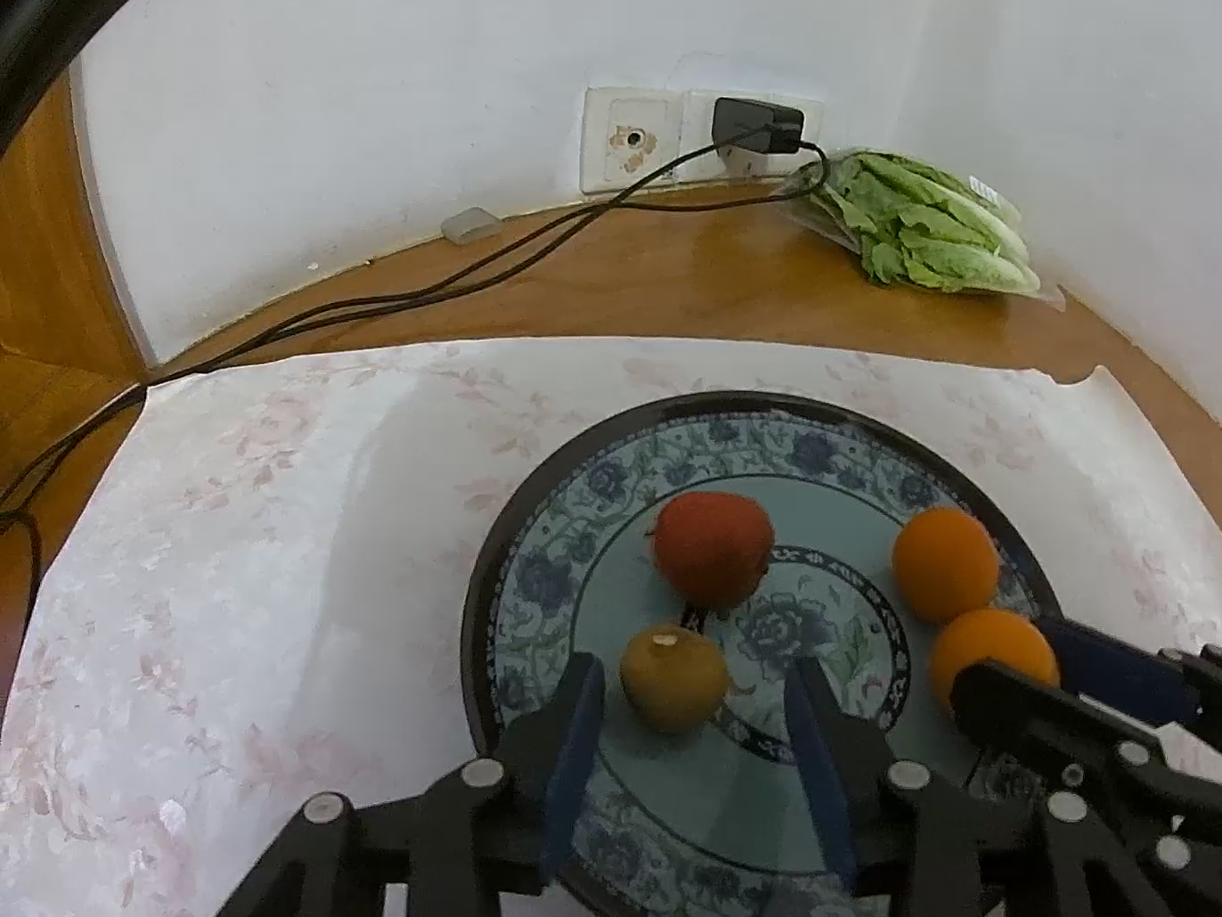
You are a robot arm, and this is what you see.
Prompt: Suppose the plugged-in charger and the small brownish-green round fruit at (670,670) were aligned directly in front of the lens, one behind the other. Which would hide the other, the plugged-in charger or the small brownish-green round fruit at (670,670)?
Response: The small brownish-green round fruit.

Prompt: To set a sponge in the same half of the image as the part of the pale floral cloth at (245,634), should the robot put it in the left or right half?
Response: Left.

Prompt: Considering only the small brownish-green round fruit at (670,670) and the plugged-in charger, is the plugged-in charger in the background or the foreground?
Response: The background.

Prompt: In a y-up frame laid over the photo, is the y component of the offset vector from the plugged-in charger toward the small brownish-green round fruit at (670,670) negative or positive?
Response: Negative.

